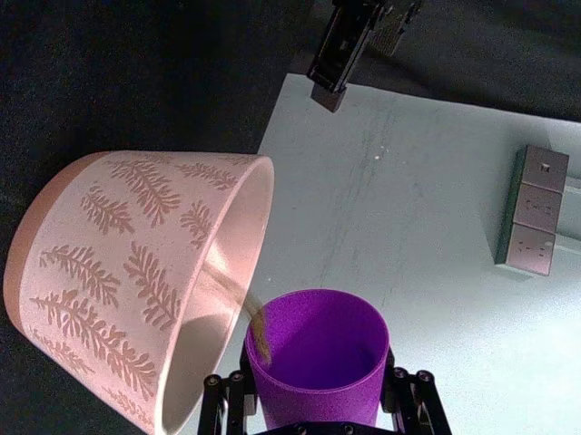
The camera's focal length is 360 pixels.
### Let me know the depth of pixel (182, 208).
12.5 cm.

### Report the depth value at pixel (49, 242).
13.1 cm.

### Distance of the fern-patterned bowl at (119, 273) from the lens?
12.0 cm.

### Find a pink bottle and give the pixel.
I can't answer that: there isn't a pink bottle in the photo.

